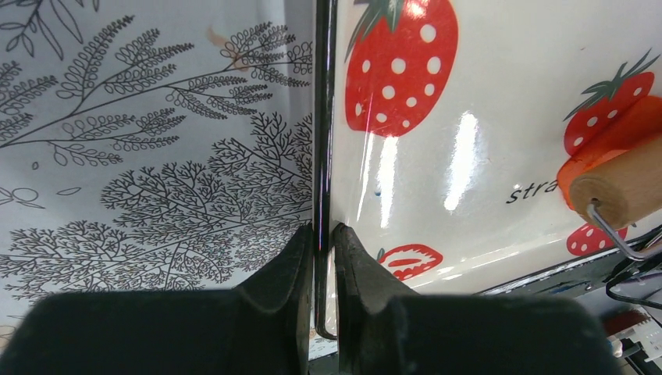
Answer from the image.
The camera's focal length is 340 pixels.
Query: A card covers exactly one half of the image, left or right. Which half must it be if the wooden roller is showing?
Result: left
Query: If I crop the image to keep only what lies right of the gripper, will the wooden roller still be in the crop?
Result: yes
